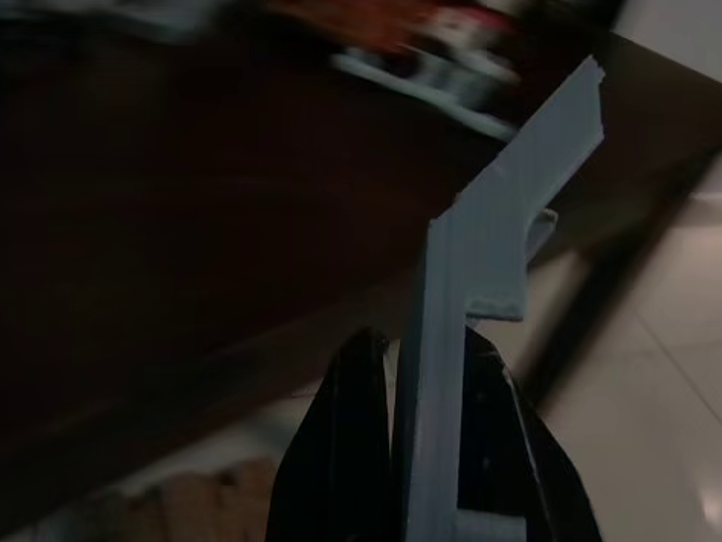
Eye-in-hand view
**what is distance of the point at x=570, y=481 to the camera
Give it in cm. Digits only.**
7.4

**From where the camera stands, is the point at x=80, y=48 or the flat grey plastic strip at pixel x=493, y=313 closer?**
flat grey plastic strip at pixel x=493, y=313

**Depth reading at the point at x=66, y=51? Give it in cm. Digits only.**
33.1

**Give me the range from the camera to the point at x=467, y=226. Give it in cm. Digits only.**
8.7

